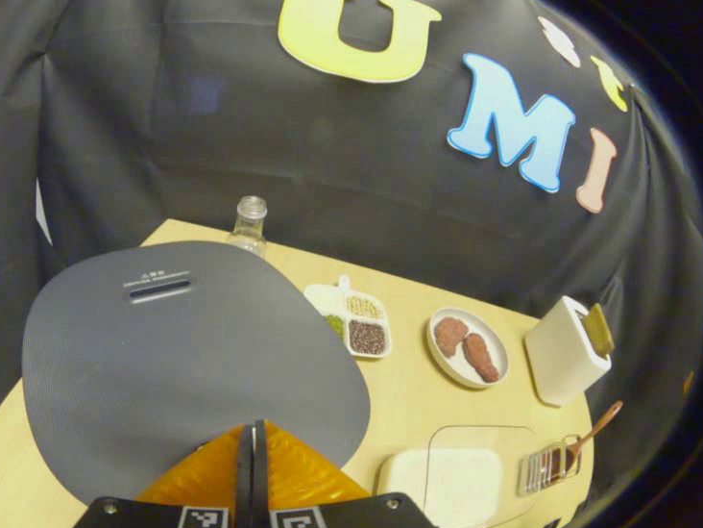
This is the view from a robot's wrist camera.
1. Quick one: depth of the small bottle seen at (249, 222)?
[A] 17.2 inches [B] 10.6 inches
A
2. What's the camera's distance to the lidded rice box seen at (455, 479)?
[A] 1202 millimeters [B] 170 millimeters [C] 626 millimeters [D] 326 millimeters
D
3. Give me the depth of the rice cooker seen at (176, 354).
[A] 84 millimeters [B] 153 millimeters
B
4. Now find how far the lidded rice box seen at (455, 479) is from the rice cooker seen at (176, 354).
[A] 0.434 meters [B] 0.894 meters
A
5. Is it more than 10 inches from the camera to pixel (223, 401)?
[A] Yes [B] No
B
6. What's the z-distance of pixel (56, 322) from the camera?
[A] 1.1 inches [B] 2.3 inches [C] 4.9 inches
C
